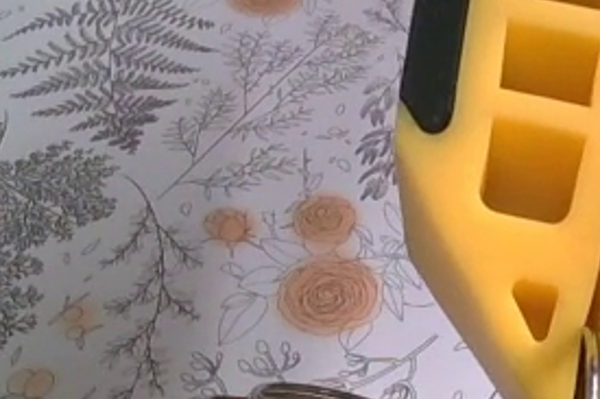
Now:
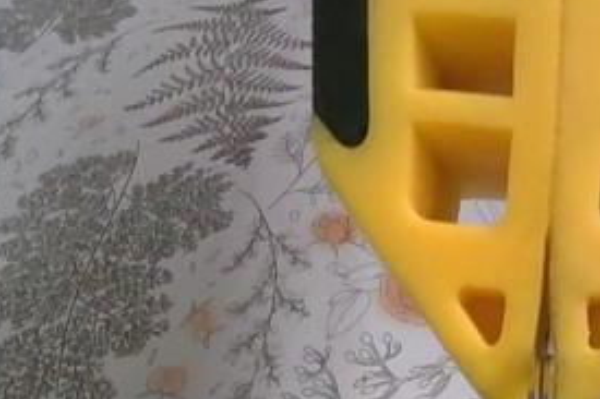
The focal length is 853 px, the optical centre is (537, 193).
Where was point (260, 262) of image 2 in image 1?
[145, 257]
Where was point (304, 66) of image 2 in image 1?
[202, 48]
